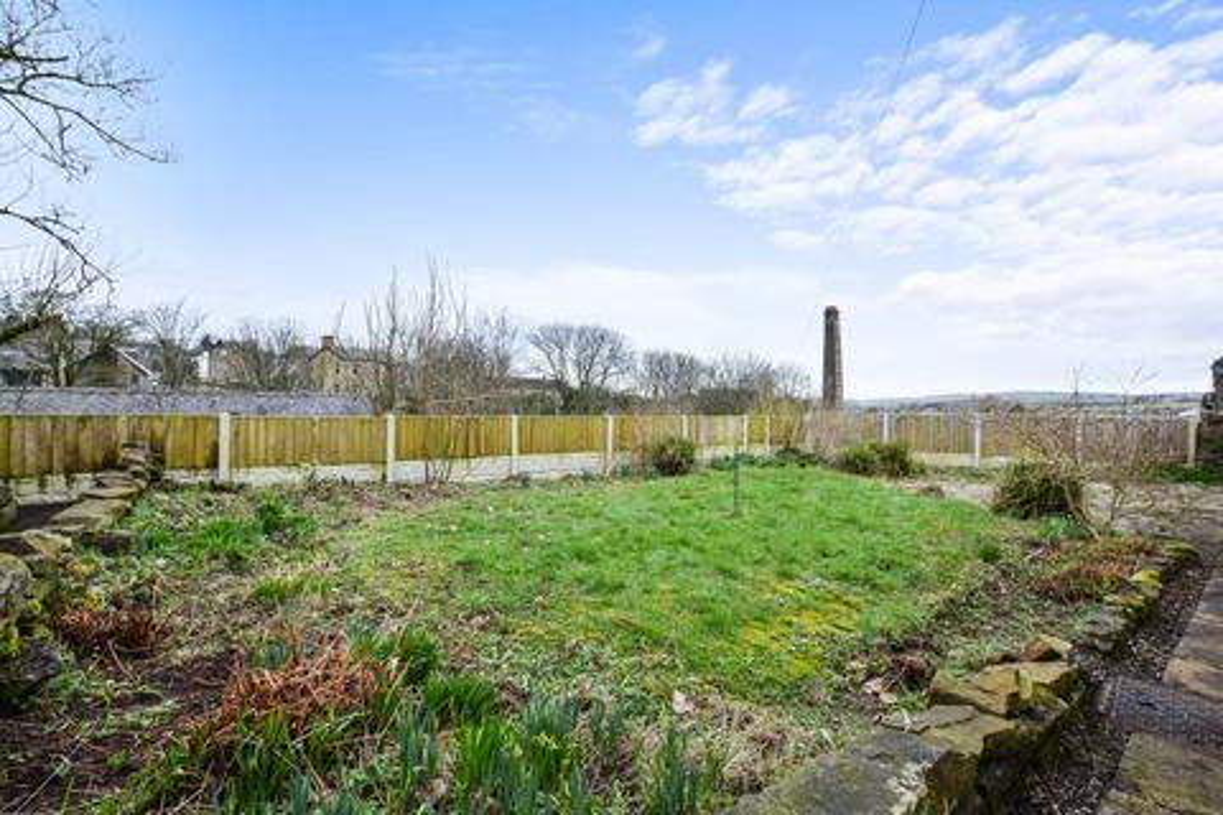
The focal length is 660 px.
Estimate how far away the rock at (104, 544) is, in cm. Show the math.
Edge pixels: (79, 539), (136, 539)
Actual size ≈ 40.5 cm
Size in pixels = 136 - 79 = 57 px
Distance from the camera = focal length · actual size / size in pixels = 660 · 40.5 / 57 = 468.9 cm
